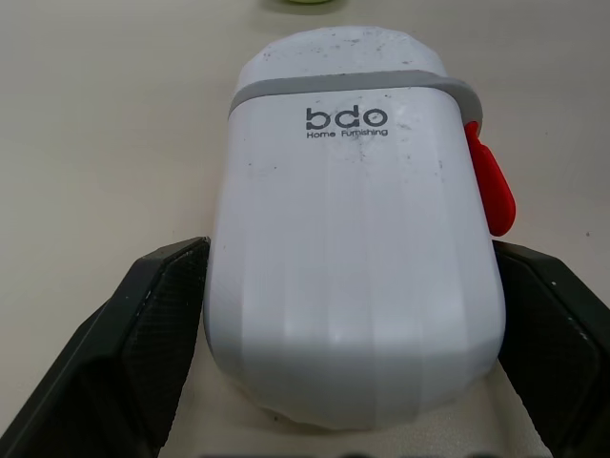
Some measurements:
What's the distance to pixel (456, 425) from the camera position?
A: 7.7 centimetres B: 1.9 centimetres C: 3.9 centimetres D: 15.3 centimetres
A
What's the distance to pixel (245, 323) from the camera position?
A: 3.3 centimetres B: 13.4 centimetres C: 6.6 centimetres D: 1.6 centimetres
C
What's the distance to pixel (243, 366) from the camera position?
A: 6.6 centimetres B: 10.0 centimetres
A
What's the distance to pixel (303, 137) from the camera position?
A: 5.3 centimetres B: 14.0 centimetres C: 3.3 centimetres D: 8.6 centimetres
D
